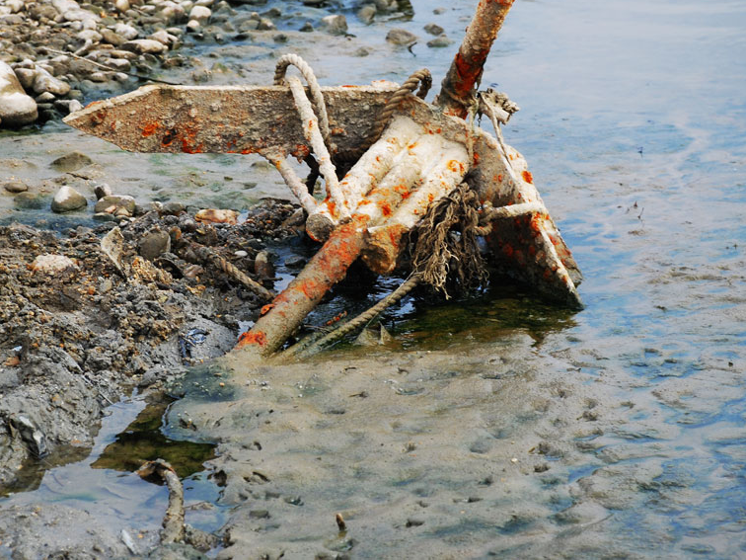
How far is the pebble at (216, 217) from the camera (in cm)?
624.2
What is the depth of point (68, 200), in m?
6.168
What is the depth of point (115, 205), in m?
6.223
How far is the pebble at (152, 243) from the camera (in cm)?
533.6
